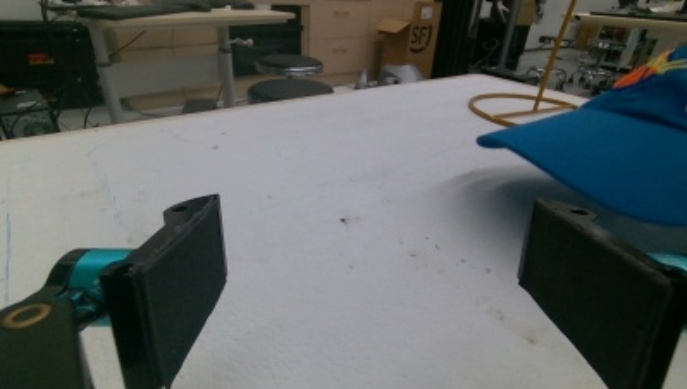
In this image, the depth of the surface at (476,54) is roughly 3573 millimeters.
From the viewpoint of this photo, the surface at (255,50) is 2671 millimeters away.
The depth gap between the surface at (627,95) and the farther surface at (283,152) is 81 millimeters.
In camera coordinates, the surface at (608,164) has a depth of 213 millimeters.
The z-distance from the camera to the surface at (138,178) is 274 millimeters.
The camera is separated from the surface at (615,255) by 68 millimeters.
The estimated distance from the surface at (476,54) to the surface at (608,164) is 3773 millimeters.
